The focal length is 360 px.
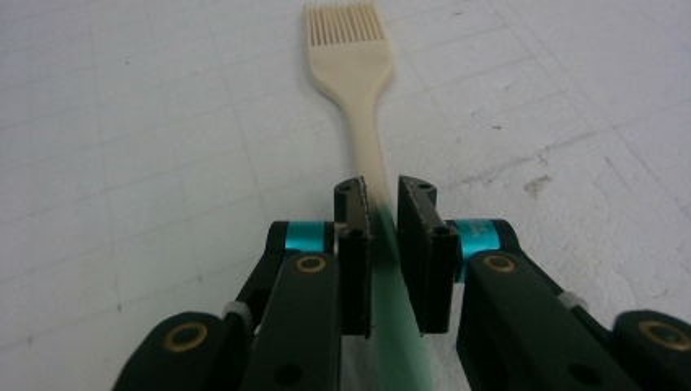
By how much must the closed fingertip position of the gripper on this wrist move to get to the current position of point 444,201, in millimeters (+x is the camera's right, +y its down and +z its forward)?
(23, -5, 2)

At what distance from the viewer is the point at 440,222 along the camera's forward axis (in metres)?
0.074

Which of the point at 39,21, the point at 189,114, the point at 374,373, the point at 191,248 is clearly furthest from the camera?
the point at 39,21

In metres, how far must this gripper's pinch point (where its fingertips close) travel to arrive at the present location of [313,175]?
0.024

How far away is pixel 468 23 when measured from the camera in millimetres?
149

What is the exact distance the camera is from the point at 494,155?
12.2cm

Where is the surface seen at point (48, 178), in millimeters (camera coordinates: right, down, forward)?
(-100, -6, 118)

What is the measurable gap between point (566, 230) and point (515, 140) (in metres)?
0.034

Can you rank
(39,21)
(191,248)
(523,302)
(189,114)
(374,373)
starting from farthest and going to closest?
1. (39,21)
2. (189,114)
3. (191,248)
4. (374,373)
5. (523,302)

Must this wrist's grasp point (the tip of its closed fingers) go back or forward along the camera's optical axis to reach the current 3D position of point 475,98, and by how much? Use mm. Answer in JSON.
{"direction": "forward", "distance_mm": 20}

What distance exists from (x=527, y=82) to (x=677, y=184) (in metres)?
0.060

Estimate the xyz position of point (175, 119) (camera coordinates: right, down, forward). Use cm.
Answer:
(-6.2, -2.7, 12.8)

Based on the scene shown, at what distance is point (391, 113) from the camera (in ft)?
0.424

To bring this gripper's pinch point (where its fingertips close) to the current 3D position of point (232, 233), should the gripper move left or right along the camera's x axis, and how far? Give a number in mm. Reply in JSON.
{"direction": "left", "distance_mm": 44}

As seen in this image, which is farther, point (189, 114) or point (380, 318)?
point (189, 114)

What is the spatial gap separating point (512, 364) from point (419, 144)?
84 mm

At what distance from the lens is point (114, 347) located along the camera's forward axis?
96 millimetres

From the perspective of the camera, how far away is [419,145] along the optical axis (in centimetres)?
12.3

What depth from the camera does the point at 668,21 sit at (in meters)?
0.149

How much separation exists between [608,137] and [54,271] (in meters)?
0.186

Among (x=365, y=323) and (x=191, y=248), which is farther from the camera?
(x=191, y=248)

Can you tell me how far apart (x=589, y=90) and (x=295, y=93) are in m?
0.112

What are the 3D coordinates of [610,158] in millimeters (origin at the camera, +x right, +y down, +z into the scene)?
(92, -12, 121)

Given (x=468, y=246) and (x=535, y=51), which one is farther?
(x=535, y=51)

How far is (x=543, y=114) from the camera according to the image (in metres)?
0.129

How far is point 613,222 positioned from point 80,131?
183mm

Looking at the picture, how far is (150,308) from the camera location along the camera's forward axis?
0.100m
